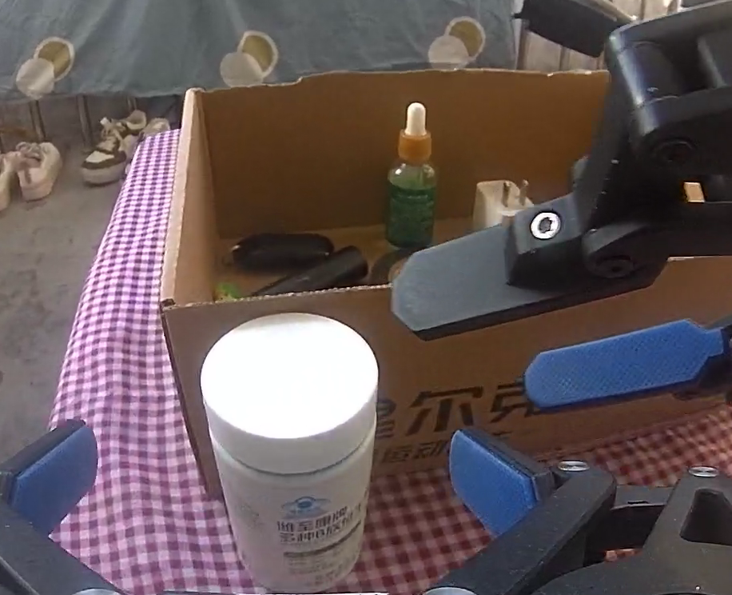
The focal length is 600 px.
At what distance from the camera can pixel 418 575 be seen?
0.215 meters

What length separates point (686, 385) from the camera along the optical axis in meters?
0.135

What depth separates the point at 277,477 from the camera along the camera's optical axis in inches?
6.06

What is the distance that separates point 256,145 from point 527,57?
1536 millimetres

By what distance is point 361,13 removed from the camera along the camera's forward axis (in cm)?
143.8

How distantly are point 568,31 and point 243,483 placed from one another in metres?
1.250

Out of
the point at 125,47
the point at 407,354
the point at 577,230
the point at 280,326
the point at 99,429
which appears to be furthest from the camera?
the point at 125,47

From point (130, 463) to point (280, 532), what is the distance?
0.357 feet

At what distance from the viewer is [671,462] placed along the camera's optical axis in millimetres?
259

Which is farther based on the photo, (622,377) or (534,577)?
(622,377)

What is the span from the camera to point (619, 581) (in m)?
0.064

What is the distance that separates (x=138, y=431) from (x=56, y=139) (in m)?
1.536

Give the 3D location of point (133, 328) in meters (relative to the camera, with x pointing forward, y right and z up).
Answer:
(0.317, -0.129, -0.018)

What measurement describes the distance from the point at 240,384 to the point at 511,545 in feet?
0.324

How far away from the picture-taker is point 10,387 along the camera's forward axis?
0.852 m

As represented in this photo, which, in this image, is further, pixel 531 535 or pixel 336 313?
pixel 336 313

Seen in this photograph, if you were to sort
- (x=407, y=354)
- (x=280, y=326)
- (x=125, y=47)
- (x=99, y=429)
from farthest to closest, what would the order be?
(x=125, y=47) > (x=99, y=429) > (x=407, y=354) > (x=280, y=326)

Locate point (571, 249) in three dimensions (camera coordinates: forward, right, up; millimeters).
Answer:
(97, 35, 8)

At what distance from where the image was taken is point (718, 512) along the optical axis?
0.081m

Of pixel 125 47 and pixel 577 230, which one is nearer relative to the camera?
pixel 577 230

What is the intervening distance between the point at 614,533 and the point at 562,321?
12.9 centimetres

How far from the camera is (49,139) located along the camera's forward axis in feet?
4.886

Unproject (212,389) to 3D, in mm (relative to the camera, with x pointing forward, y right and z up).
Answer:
(156, -41, -25)
